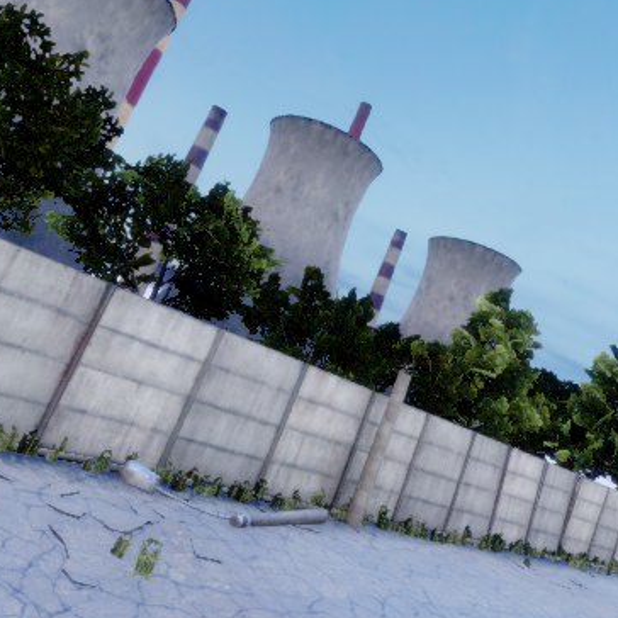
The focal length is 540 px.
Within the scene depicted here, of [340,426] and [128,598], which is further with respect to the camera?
[340,426]

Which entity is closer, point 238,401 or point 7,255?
point 7,255

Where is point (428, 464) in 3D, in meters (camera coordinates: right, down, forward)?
(4.27, 5.31, 20.11)

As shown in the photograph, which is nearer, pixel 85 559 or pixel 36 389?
pixel 85 559

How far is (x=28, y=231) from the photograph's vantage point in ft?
56.5

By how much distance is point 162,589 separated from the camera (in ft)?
29.5

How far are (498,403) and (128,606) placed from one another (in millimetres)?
20862

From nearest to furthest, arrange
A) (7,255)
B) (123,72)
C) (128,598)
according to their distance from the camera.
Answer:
(128,598), (7,255), (123,72)

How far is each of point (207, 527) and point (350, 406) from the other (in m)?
6.49

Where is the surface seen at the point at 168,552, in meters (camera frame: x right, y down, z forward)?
(-2.39, 4.10, 10.29)

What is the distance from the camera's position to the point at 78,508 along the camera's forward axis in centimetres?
1037

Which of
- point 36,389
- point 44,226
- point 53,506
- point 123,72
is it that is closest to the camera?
point 53,506

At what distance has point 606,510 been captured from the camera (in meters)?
28.5

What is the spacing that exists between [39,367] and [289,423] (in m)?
6.91

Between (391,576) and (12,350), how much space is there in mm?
10037

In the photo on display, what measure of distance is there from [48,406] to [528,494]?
65.9 feet

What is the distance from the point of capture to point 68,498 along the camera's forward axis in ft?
35.2

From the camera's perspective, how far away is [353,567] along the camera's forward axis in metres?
13.5

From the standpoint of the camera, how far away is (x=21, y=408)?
477 inches

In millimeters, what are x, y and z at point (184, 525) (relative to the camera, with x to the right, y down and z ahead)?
(-2431, 4153, 11644)

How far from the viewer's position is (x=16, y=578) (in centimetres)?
774

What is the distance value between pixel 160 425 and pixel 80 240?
270 inches

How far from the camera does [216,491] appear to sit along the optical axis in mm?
14285
